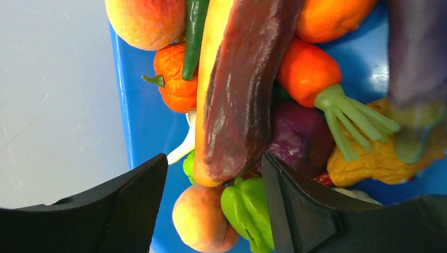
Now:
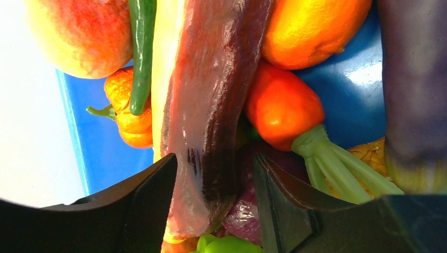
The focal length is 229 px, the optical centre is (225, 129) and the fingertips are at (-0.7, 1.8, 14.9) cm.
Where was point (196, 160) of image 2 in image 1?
[237, 111]
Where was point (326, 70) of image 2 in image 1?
[343, 45]
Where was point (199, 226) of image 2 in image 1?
[236, 166]
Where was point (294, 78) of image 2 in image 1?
[319, 49]
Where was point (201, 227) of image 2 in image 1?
[238, 167]
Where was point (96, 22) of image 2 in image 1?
[164, 2]
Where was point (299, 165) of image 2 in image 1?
[319, 117]
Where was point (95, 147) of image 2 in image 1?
[139, 113]
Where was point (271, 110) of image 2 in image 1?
[300, 71]
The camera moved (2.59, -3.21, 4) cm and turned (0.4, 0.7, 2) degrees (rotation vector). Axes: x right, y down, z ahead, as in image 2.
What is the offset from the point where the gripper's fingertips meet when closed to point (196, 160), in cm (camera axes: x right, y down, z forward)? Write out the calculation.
Same point in image 1: (237, 111)
Lens distortion: small
Without the rotation = (237, 111) rotated by (-0.4, -0.7, -2) degrees = (234, 112)
Shift in y = 112 − 160 = -48 px
Pixels from centre = 112 − 129 = -17 px
Depth = (focal length × move down − pixels from centre × move ahead) ÷ shift = (229 × (-3.21) − (-17) × 4) ÷ (-48) = (-735.09 − (-68)) ÷ (-48) = -667.09 ÷ (-48) = 13.9 cm
Right of the camera = (x − centre x) × depth ÷ focal length = (196 − 225) × 13.9 ÷ 229 = -1.8 cm
Down from the camera = (y − centre y) × depth ÷ focal length = (160 − 129) × 13.9 ÷ 229 = 1.9 cm
From the fingertips = (right, down, depth) − fingertips = (-1.8, 1.9, 13.9) − (-0.7, 1.8, 14.9) = (-1.1, 0.1, -1.0) cm
Between the fingers? yes
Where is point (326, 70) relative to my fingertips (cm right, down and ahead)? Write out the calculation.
Same point in image 1: (343, 45)
Lens distortion: small
Without the rotation = (343, 45) rotated by (-0.4, -0.7, -2) degrees = (336, 43)
Shift in y = 43 − 70 = -27 px
Pixels from centre = 43 − 129 = -86 px
Depth = (focal length × move down − pixels from centre × move ahead) ÷ shift = (229 × (-3.21) − (-86) × 4) ÷ (-27) = (-735.09 − (-344)) ÷ (-27) = -391.09 ÷ (-27) = 14.5 cm
Right of the camera = (x − centre x) × depth ÷ focal length = (326 − 225) × 14.5 ÷ 229 = 6.4 cm
Down from the camera = (y − centre y) × depth ÷ focal length = (70 − 129) × 14.5 ÷ 229 = -3.7 cm
From the fingertips = (right, down, depth) − fingertips = (6.4, -3.7, 14.5) − (-0.7, 1.8, 14.9) = (7.1, -5.5, -0.4) cm
Between the fingers? no
